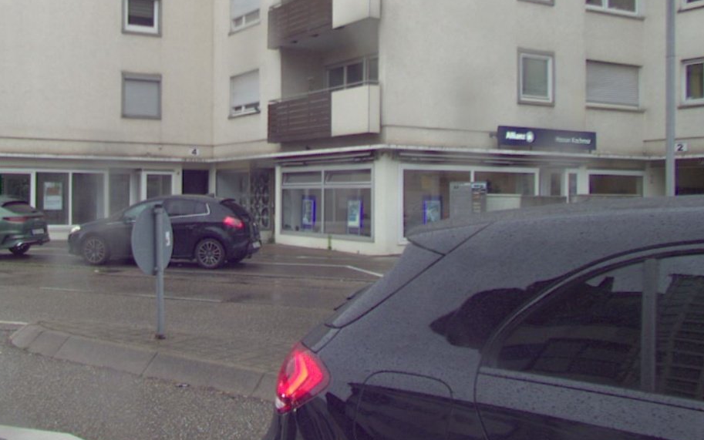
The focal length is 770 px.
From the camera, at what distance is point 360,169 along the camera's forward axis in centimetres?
2009

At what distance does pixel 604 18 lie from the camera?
80.0 feet

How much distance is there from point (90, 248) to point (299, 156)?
25.1ft

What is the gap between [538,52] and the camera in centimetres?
2250

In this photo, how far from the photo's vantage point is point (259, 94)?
23946 millimetres

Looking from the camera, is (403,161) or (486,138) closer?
(403,161)

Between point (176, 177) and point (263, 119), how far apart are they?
4057 millimetres

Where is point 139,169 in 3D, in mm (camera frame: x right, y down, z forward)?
(-7024, -1584, 24755)

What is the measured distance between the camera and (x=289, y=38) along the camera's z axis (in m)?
22.0

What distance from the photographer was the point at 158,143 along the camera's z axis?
2521cm

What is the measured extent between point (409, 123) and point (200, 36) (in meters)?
9.90

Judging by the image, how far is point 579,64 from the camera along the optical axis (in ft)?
77.4

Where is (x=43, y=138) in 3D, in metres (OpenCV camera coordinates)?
(-9.60, -2.45, 22.72)

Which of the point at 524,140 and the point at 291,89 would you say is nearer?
the point at 524,140

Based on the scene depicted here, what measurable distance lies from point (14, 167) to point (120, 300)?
14.1m

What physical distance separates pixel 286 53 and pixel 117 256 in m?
9.91

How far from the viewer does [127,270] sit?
15.2 metres

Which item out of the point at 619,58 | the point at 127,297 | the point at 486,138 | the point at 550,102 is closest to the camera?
the point at 127,297

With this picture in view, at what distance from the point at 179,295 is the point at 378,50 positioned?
10.1 meters

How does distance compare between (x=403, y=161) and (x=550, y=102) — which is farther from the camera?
(x=550, y=102)

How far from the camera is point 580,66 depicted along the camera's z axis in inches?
929

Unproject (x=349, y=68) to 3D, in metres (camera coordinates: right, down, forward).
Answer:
(-0.12, -4.50, 23.81)

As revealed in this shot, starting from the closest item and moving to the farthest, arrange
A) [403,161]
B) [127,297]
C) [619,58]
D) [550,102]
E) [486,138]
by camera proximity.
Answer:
1. [127,297]
2. [403,161]
3. [486,138]
4. [550,102]
5. [619,58]
